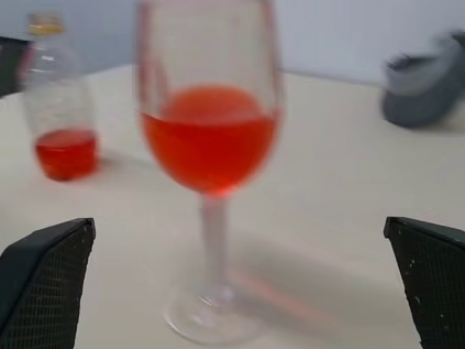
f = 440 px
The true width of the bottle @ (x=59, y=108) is 2.3 inches.
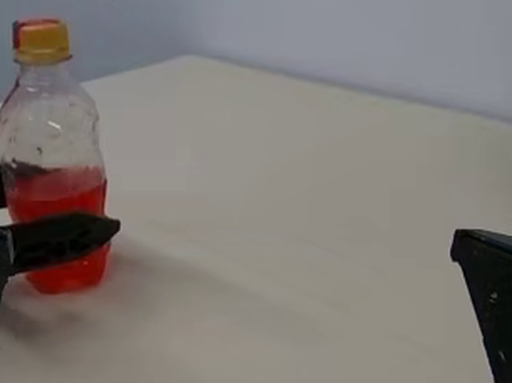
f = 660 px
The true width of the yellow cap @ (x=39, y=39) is 1.1 inches.
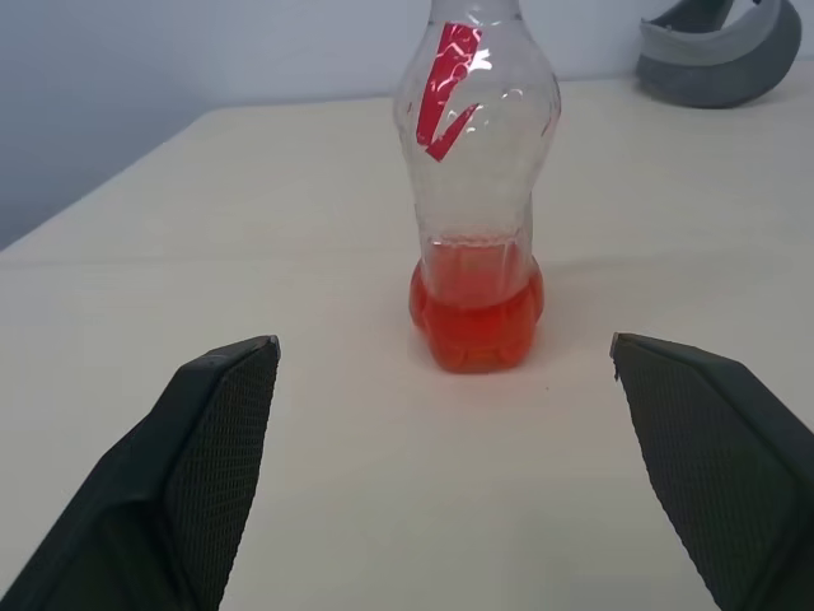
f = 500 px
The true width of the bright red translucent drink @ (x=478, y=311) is 2.3 inches.
